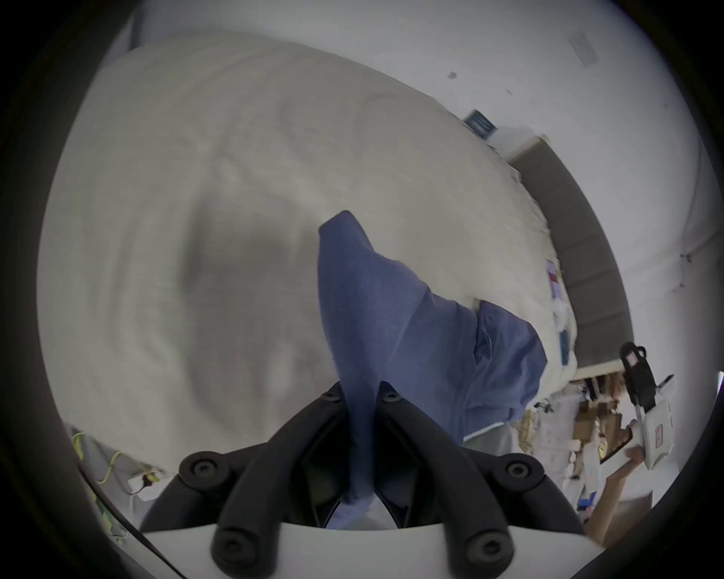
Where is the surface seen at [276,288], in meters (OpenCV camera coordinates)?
(-0.074, -0.002, 0.176)

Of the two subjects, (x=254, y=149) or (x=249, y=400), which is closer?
(x=249, y=400)

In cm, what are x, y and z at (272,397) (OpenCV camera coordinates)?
(-7.3, 8.7, 14.9)

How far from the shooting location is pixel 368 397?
87mm

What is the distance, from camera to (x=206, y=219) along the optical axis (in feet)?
0.512

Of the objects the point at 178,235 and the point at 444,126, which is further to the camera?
the point at 444,126

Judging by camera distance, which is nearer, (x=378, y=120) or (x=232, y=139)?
(x=232, y=139)

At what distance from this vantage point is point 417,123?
0.430 m

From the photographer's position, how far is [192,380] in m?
0.121

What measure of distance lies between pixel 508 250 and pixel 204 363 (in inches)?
23.42

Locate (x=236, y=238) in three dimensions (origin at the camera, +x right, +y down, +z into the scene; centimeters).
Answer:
(-11.4, -4.7, 16.8)

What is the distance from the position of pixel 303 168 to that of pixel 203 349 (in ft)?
0.710

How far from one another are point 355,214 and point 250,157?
0.467 ft

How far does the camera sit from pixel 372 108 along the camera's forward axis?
1.139 ft

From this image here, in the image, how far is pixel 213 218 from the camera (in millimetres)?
160

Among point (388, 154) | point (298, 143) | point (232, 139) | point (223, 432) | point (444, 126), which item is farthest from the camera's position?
point (444, 126)

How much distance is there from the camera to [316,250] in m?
0.204

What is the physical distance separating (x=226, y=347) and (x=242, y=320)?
26 mm

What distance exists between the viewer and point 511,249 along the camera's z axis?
45.7cm

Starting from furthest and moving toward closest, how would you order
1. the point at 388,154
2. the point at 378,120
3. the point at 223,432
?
the point at 378,120 → the point at 388,154 → the point at 223,432

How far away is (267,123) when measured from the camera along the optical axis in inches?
8.33

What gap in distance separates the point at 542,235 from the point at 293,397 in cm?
101.4

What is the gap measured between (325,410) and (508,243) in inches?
22.30
